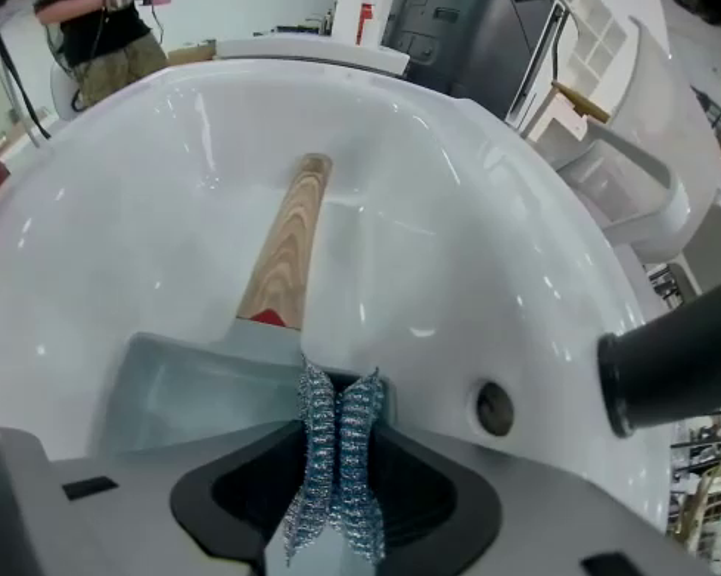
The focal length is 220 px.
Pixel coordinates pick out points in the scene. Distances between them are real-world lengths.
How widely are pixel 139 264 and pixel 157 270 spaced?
0.014 metres

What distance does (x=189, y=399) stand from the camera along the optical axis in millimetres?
101

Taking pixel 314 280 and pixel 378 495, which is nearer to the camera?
pixel 378 495

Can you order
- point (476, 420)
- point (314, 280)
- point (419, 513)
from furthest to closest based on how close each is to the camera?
point (314, 280), point (476, 420), point (419, 513)

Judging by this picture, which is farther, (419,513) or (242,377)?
(242,377)

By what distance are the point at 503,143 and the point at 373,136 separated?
0.108 m

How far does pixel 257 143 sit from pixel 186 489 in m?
0.237

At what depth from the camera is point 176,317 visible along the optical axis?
128mm

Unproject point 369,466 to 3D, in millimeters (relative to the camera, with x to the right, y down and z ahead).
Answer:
(5, 75, 77)

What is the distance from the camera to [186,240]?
15.0 centimetres

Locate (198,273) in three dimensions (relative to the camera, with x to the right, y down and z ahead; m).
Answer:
(-0.123, -0.014, 0.146)

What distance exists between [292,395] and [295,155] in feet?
0.658

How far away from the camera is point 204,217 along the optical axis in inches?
6.49

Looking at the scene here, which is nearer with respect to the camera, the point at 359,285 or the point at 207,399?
the point at 207,399

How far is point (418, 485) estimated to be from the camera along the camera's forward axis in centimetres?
5.6

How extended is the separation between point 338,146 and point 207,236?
5.48 inches

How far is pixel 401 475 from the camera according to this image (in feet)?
0.206

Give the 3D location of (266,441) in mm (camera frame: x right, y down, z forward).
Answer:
(-34, 56, 65)

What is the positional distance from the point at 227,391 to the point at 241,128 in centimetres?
21.3

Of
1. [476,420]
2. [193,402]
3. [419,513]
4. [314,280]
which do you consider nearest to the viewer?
[419,513]

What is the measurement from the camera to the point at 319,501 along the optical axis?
0.067 meters

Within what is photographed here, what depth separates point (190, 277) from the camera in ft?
0.468

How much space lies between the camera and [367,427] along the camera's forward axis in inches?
3.32
